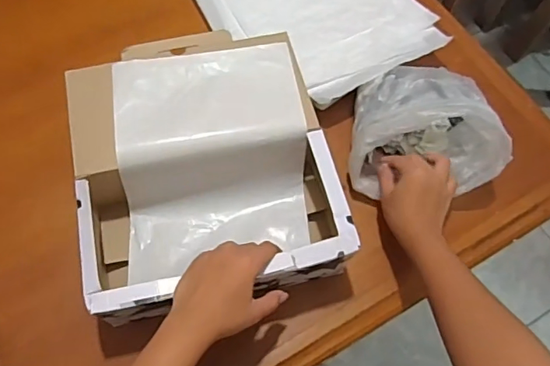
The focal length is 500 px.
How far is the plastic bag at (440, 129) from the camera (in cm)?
62.3
